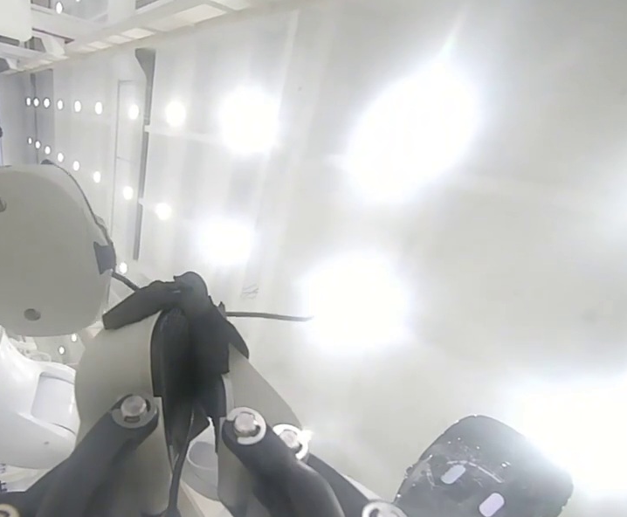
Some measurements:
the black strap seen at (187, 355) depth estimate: 0.4 ft
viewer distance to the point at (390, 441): 12.3 ft
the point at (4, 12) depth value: 15.4 ft
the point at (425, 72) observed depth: 12.7 ft
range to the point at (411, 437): 11.9 ft
